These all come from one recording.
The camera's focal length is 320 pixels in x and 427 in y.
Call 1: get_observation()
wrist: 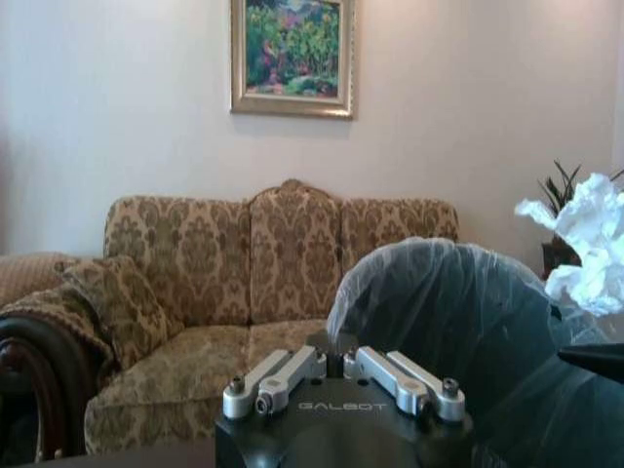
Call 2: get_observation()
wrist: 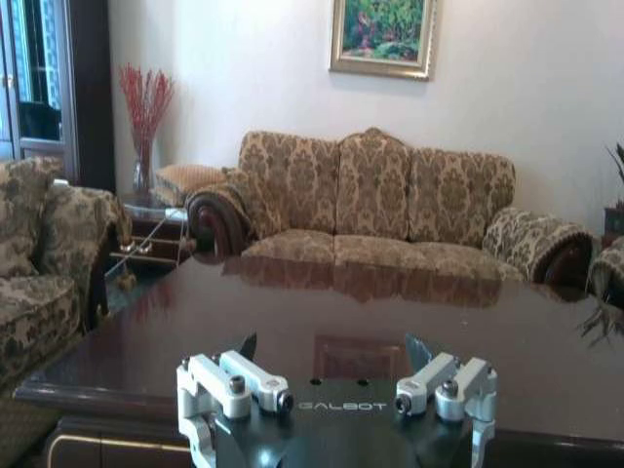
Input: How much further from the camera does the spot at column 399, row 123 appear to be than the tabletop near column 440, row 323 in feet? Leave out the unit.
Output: 5.4
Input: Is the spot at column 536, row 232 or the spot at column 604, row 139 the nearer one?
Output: spot at column 536, row 232
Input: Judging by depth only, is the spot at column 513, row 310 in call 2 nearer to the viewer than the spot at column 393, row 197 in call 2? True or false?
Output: True
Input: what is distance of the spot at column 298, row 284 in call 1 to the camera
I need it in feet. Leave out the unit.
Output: 5.9
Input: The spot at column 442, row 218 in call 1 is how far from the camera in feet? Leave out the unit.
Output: 6.5
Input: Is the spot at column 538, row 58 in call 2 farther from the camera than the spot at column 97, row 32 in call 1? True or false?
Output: True
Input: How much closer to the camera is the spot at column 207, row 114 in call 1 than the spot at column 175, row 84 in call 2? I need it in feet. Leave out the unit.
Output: 2.1
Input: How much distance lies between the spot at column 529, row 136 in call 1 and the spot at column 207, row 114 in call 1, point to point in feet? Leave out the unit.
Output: 7.8
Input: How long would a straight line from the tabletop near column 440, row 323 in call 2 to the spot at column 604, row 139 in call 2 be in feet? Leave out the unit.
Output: 8.6
